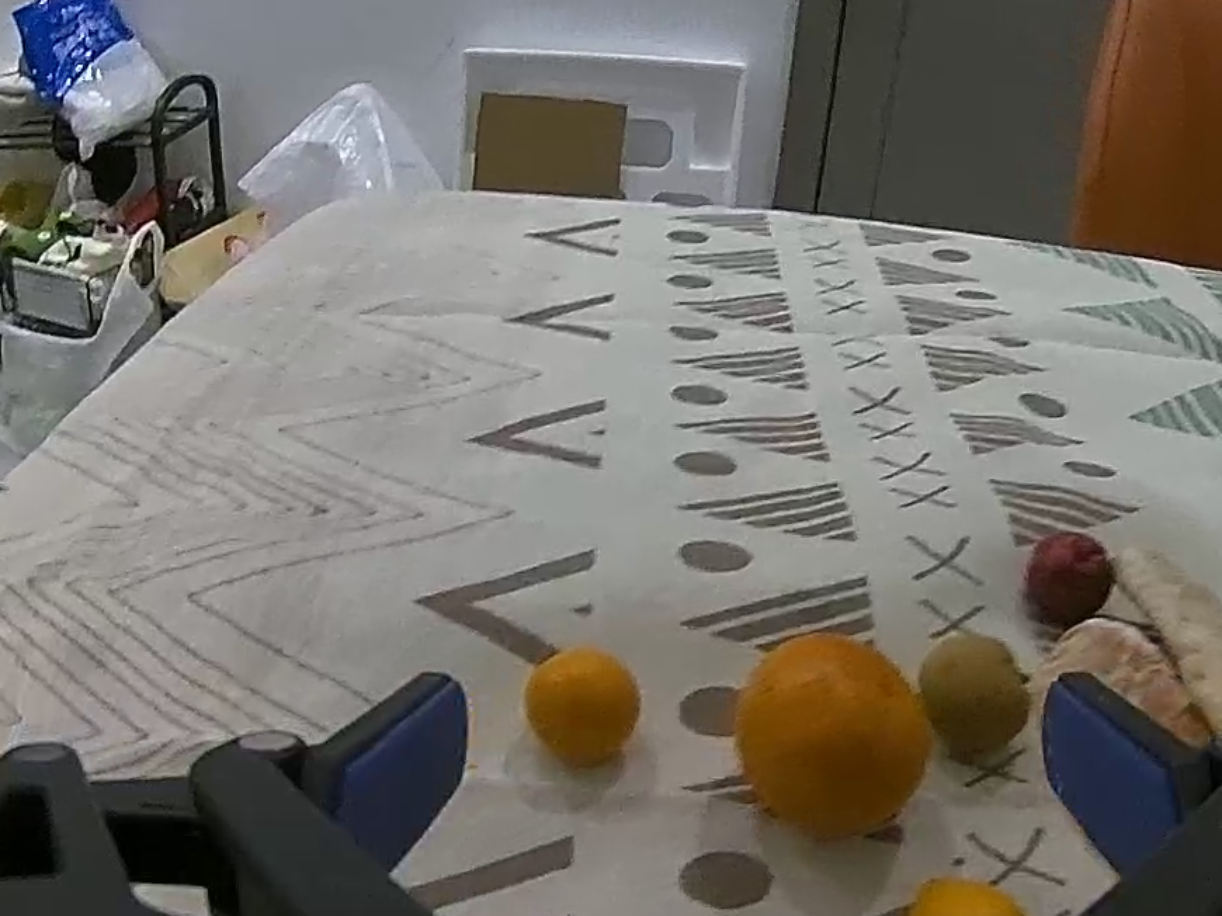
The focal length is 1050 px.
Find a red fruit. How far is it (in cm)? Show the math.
Position in the image: (1069, 576)
Opposite edges: (1055, 625), (1082, 534)
Span in the image = √((1082 - 1055)² + (625 - 534)²) = 95 px
True span ≈ 2.6 cm
Distance from the camera = focal length × true span / span in the image = 1050 × 2.6 / 95 = 28.7 cm
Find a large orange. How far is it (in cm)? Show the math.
Position in the image: (836, 741)
Opposite edges: (741, 691), (920, 780)
Span in the image = √((920 - 741)² + (780 - 691)²) = 200 px
True span ≈ 4.2 cm
Distance from the camera = focal length × true span / span in the image = 1050 × 4.2 / 200 = 22.1 cm
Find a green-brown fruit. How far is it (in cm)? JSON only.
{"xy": [968, 677], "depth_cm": 23.5}
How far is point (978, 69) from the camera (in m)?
1.638
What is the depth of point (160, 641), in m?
0.230
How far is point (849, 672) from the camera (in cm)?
21.1
